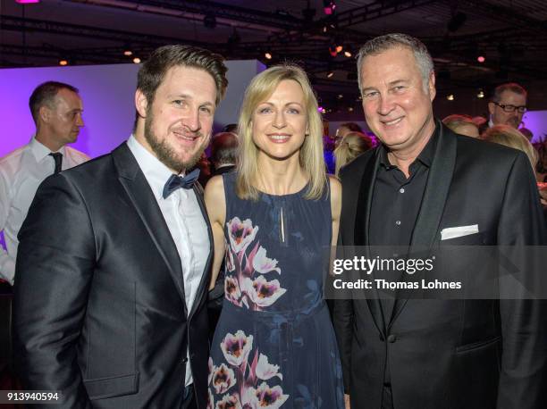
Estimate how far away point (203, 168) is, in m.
4.213
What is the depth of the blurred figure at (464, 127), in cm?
347.7
